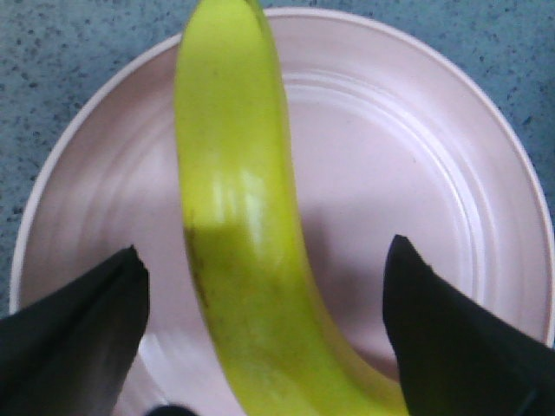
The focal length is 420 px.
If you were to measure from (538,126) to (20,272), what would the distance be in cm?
22.5

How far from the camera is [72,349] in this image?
0.075 metres

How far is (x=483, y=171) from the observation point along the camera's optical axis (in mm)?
182

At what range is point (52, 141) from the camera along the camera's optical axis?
164mm

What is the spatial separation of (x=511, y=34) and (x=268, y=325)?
18.3 centimetres

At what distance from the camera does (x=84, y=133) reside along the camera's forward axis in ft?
0.463

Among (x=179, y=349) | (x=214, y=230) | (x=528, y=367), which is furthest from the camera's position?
(x=179, y=349)

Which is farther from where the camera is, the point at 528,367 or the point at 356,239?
the point at 356,239

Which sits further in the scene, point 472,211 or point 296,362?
point 472,211

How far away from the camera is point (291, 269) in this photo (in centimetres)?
13.0

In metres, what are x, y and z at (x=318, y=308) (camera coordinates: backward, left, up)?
(-0.137, -0.013, -0.039)

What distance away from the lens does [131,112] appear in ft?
0.495

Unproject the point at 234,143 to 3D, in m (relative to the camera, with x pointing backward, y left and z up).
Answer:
(-0.128, 0.013, 0.014)

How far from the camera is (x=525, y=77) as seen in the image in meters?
0.208

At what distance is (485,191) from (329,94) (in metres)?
0.079

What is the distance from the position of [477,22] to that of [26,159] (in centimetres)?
20.7

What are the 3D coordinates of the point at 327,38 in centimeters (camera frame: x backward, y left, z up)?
(-16.6, -1.9, 5.8)

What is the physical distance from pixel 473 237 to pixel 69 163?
0.162 m

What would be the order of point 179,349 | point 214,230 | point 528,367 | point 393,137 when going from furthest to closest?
point 393,137 → point 179,349 → point 214,230 → point 528,367

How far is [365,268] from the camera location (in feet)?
0.587

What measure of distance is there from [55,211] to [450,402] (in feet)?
0.412

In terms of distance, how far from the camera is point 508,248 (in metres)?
0.181

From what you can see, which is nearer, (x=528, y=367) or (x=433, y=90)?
(x=528, y=367)
